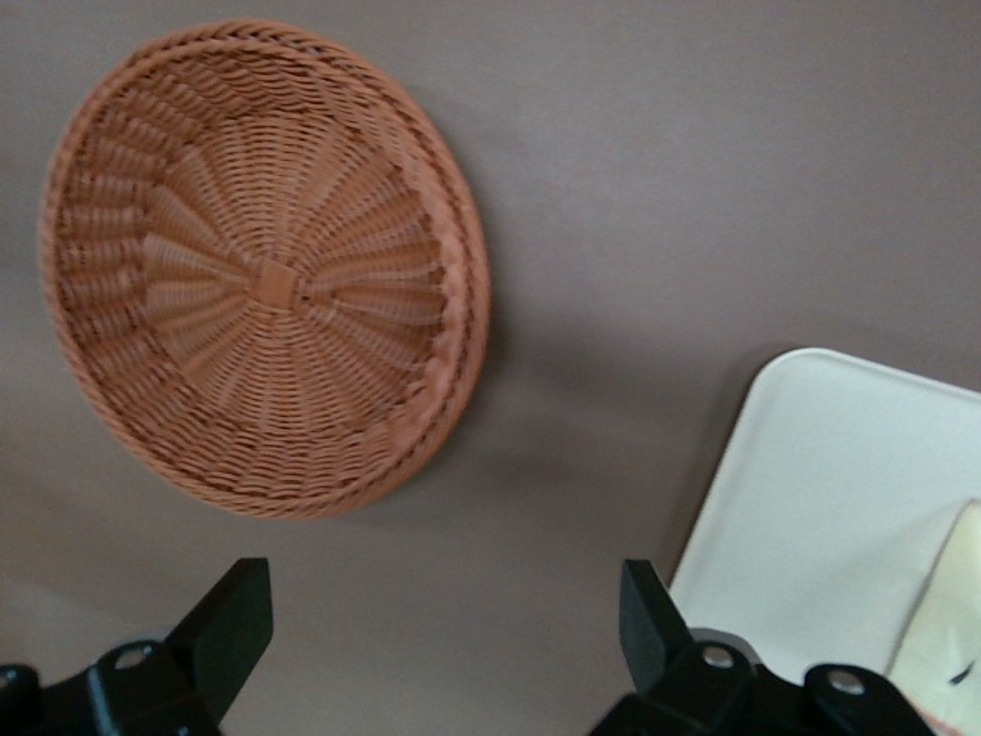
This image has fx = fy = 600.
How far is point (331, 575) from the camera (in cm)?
45.0
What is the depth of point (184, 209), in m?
0.394
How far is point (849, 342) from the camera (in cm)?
35.0
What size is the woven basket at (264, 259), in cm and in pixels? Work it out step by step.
Actual size ≈ 28.7 cm
Opposite edges: (152, 42), (379, 496)
Size in the image = sqrt((379 - 152)^2 + (496 - 42)^2) = 508 px
